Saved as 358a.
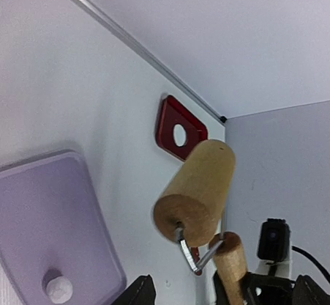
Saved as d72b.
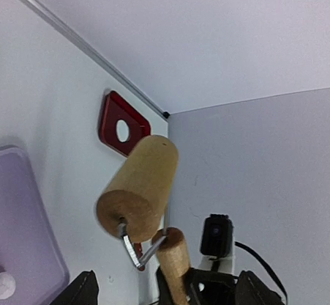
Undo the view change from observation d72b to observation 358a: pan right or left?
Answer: right
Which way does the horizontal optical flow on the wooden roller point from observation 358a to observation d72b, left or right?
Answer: left
